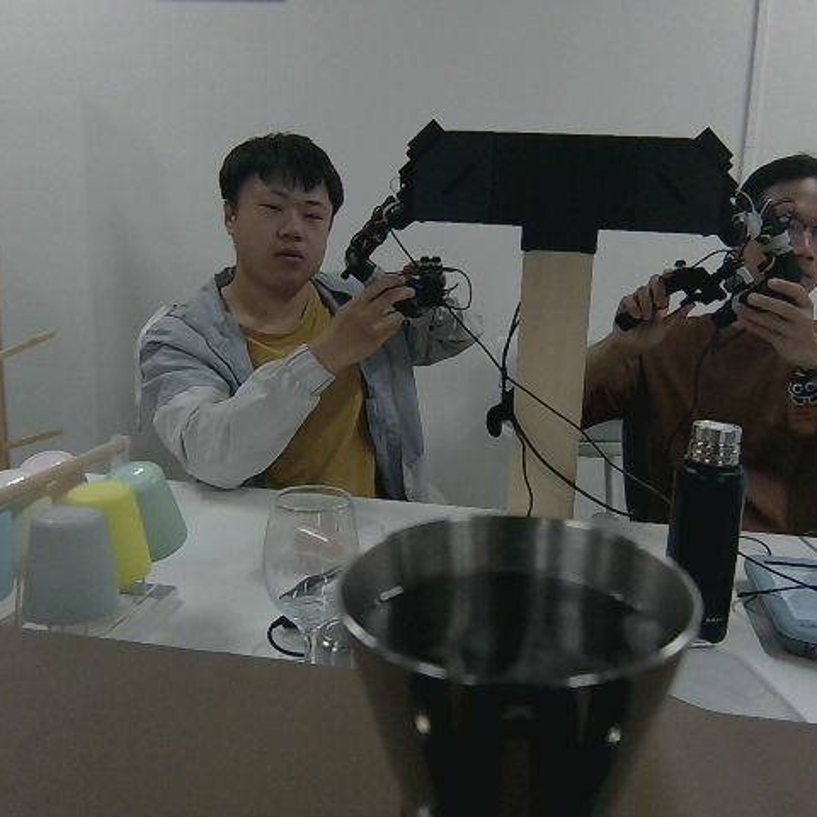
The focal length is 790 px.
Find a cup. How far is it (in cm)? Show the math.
Pixel: (164, 523)
Edge pixels: (130, 462), (175, 550)
Apparent span = √((175 - 130)² + (550 - 462)²) = 99 px
Physical span ≈ 9.8 cm
Distance from the camera = focal length × physical span / apparent span = 790 × 9.8 / 99 = 78.2 cm
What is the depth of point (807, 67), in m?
2.17
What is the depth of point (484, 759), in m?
0.20
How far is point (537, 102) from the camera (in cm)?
225.1
